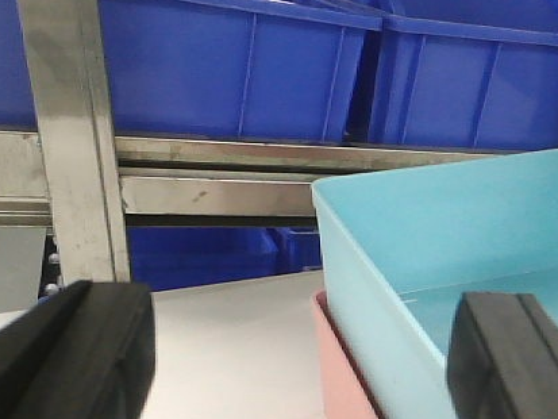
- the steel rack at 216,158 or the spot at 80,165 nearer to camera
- The spot at 80,165, I think.
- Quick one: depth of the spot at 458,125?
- About 30.8 inches.
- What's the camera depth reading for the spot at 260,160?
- Estimated at 28.4 inches.
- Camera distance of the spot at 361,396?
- The spot at 361,396 sits about 16.5 inches away.
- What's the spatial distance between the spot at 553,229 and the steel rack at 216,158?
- Somewhere around 13.5 inches.
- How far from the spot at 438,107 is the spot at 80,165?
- I'd say 16.1 inches.
